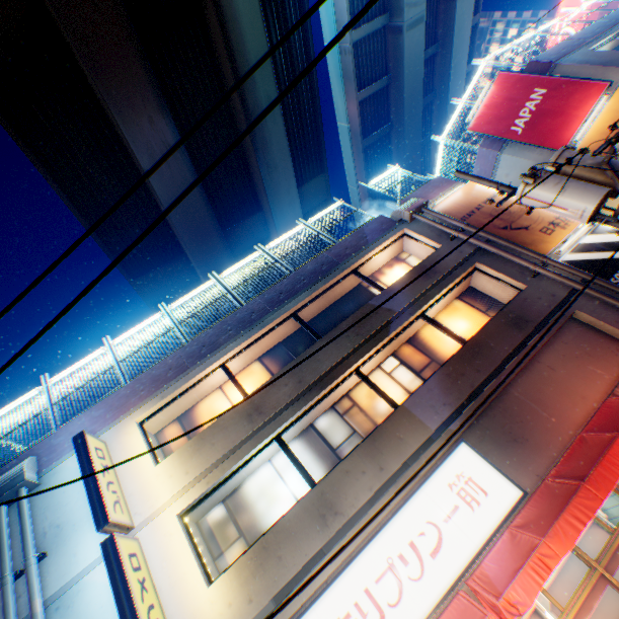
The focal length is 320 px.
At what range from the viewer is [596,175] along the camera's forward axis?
777 centimetres

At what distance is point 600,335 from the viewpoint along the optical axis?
29.1 ft

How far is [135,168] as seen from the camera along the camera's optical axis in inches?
728

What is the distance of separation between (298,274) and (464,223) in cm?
622

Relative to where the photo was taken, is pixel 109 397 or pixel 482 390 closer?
pixel 482 390

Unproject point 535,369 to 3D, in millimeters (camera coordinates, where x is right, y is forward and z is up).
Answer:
(5880, 8534, -1560)

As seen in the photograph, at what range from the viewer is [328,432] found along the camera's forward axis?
904 cm

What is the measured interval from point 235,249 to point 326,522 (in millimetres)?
21615

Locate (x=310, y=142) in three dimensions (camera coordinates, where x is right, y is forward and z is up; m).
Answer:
(0.06, 25.14, 12.87)

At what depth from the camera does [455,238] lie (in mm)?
11835

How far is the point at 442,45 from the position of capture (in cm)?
2573

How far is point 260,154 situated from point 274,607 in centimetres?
2197

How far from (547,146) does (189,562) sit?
18641 millimetres

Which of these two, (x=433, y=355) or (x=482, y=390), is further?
(x=433, y=355)

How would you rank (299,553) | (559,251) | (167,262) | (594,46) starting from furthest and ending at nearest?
(167,262)
(594,46)
(559,251)
(299,553)

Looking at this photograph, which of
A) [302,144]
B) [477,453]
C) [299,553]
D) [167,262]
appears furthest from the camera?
[302,144]

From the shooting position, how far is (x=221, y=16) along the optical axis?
1605 centimetres

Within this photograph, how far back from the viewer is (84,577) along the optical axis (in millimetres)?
6763

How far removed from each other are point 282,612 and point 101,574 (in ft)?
13.1

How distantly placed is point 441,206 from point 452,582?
11.7 metres

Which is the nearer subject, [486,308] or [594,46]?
[486,308]

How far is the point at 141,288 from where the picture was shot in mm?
22346

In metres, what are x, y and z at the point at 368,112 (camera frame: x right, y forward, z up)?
(4.58, 25.60, 15.36)
